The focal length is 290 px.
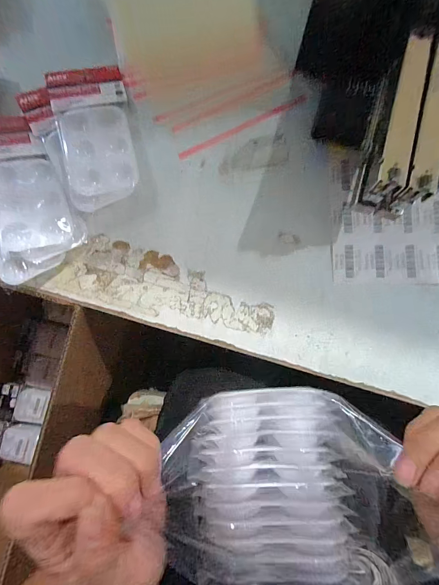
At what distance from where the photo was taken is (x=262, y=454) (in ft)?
0.658

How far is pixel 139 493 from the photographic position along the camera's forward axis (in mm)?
143

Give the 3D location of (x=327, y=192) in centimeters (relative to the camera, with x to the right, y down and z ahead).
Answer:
(14.5, -13.5, 39.4)

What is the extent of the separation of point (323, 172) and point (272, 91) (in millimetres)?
136

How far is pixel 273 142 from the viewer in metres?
0.404

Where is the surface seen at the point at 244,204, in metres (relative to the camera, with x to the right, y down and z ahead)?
(0.034, -0.120, 0.398)

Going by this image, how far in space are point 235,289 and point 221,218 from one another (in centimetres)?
10.0

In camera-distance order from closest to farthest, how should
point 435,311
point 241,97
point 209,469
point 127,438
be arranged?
point 127,438 → point 209,469 → point 435,311 → point 241,97

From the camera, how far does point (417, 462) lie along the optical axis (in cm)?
14.9

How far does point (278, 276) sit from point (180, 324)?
5.65 inches

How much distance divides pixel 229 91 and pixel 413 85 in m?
0.233

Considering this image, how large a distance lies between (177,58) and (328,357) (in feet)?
1.569

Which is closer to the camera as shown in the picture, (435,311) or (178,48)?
(435,311)

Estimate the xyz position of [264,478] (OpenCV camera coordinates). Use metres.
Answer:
(0.030, 0.124, 0.194)

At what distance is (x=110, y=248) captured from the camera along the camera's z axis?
39.4 cm

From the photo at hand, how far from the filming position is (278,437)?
0.675 ft

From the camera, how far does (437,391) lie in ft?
1.192

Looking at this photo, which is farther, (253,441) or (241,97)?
(241,97)

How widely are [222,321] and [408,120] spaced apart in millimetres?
292

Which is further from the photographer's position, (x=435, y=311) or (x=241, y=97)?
(x=241, y=97)

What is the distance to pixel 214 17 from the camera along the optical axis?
44.3cm

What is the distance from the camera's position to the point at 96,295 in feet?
1.274

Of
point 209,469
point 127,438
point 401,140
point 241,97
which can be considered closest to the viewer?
point 127,438
